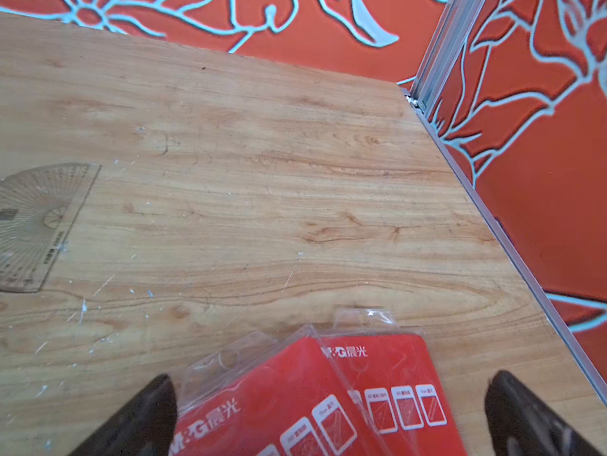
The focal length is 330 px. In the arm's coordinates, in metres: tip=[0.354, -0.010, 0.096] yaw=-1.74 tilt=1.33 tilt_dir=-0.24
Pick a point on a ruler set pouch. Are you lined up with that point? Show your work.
Ruler set pouch: pixel (274, 438)
Where the gripper would land if lowered straight down: (297, 453)
Error right in the picture ≈ -0.010 m
Error up in the picture ≈ 0.004 m
Picture right, in the arm's axes = (cos(yaw), sin(yaw)) = (cos(-1.74), sin(-1.74)) = (-0.168, -0.986)
Picture up, in the arm's axes = (-sin(yaw), cos(yaw)) = (0.986, -0.168)
Move = error right × picture right + error up × picture up = -0.010 × (-0.168, -0.986) + 0.004 × (0.986, -0.168) = (0.006, 0.009) m
Goal = tip + move = (0.354, -0.010) + (0.006, 0.009) = (0.360, -0.001) m
Distance to move = √(0.006² + 0.009²) = 0.011 m
Lined up (within 0.02 m)? 0.011 < 0.02, so yes
